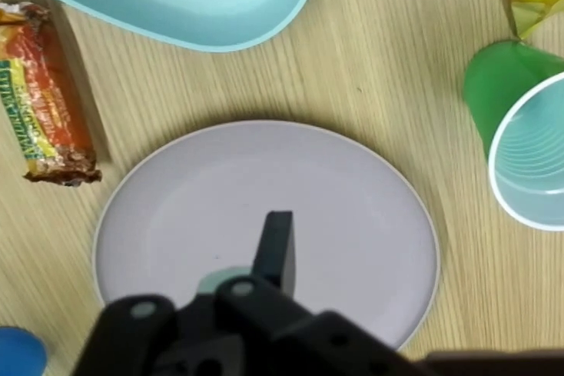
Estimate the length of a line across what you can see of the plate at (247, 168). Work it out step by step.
Real span: about 24.8 cm
Edge pixels: (111, 198), (437, 250)
Apparent span = sqrt((437 - 111)^2 + (250 - 198)^2) = 330 px
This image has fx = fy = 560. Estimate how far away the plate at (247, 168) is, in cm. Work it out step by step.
Distance from the camera = focal length * real span / apparent span = 560 * 24.8 / 330 = 42.1 cm
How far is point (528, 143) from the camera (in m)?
0.38
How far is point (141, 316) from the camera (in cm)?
10.5
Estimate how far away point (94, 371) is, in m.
0.09
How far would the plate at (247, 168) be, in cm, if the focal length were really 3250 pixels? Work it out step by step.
Distance from the camera = focal length * real span / apparent span = 3250 * 24.8 / 330 = 244.2 cm
